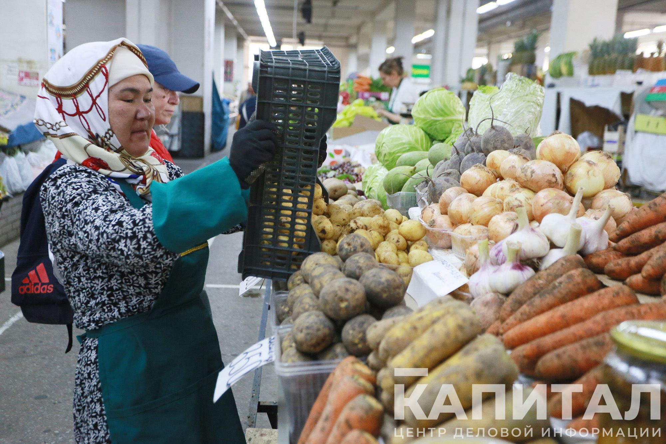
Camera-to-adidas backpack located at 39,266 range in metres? 1.63
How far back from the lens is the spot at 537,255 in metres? 1.44
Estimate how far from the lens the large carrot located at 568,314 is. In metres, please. 1.20
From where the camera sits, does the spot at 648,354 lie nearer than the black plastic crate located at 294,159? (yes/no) yes
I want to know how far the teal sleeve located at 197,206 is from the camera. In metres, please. 1.32
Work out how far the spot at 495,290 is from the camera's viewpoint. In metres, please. 1.42
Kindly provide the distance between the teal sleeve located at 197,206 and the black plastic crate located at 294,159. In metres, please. 0.24
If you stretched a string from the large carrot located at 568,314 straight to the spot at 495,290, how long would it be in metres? 0.23
